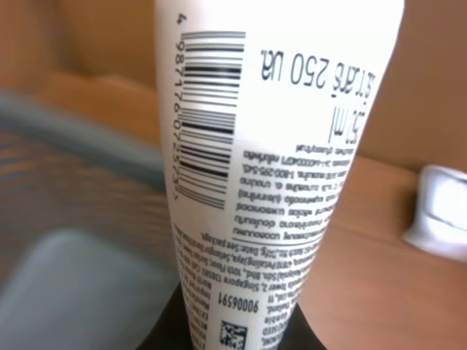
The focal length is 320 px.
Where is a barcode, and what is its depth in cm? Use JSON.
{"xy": [215, 48], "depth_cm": 5.3}
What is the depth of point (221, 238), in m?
0.061
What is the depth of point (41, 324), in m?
0.406
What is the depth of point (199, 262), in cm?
6.5
